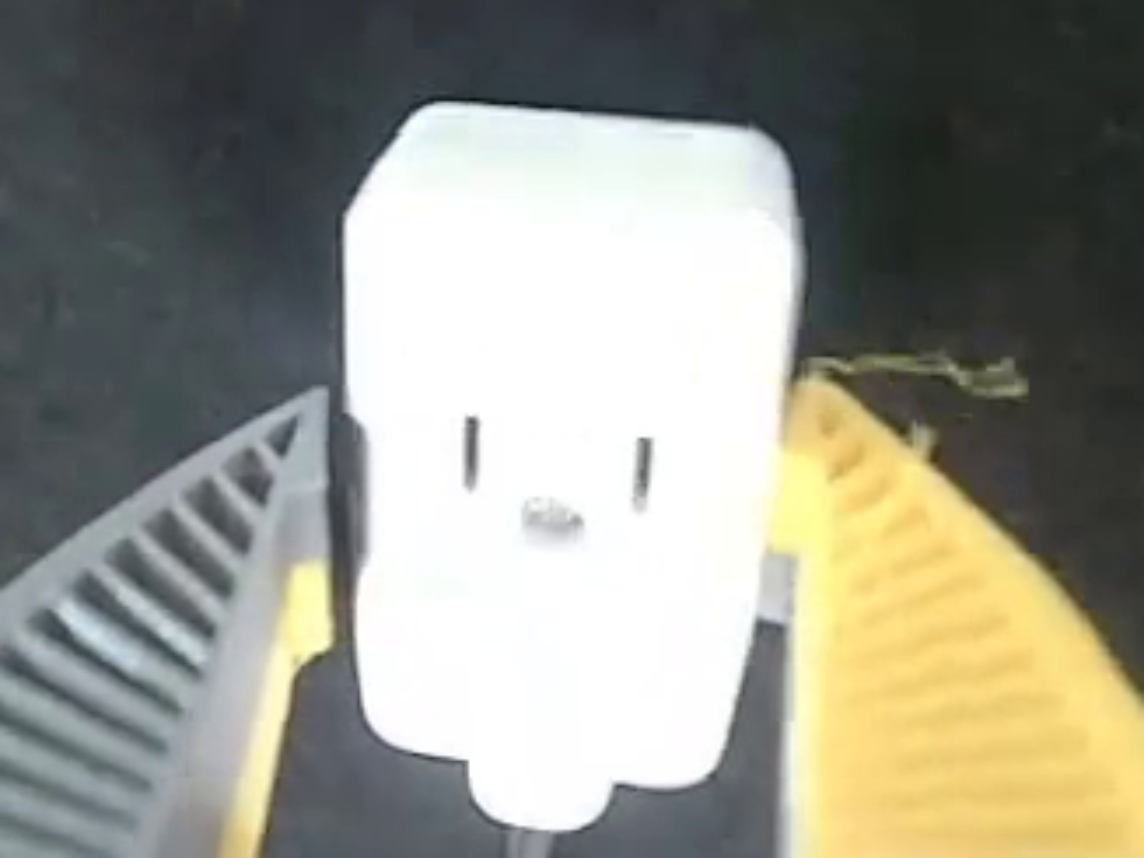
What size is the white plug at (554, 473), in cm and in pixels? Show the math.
Real size ≈ 5.6 cm
Opposite edges: (525, 823), (584, 118)
Apparent size = √((584 − 525)² + (823 − 118)²) = 707 px
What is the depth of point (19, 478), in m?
0.138
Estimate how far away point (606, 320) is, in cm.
10.7
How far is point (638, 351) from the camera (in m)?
0.108
